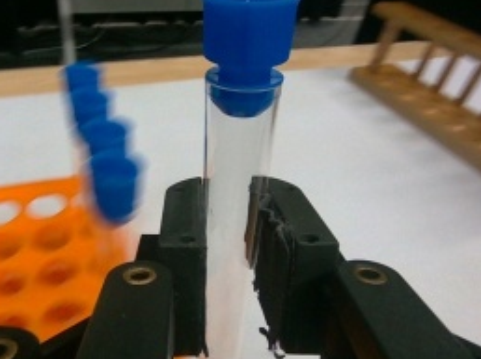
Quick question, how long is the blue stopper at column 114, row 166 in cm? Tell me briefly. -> Measured end to end, the blue stopper at column 114, row 166 is approximately 2 cm.
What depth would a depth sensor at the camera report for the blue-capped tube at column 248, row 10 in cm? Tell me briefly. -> Measured from the camera, the blue-capped tube at column 248, row 10 is 6 cm away.
